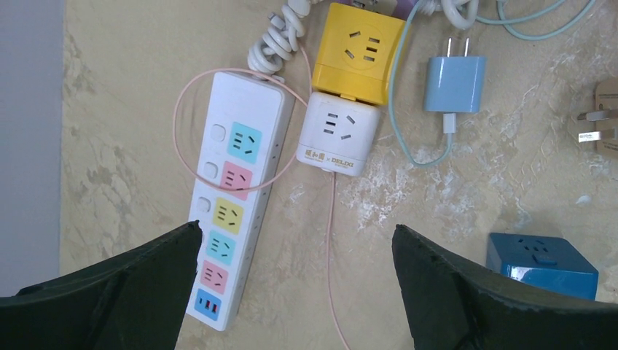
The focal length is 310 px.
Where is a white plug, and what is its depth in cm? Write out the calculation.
Location: (339, 125)
Endpoints: (328, 171), (346, 99)
Span in the image = sqrt((346 - 328)**2 + (171 - 99)**2) = 74 px
Real span ~ 6.0 cm
Depth = focal length * real span / span in the image = 310 * 6.0 / 74 = 25.1 cm
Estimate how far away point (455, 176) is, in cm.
28.2
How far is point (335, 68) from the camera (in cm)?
23.8
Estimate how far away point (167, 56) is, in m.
0.35
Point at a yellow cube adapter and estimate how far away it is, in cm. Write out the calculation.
Location: (361, 34)
Endpoints: (320, 45), (392, 63)
Span in the image = sqrt((392 - 320)**2 + (63 - 45)**2) = 74 px
Real span ~ 5.5 cm
Depth = focal length * real span / span in the image = 310 * 5.5 / 74 = 23.0 cm
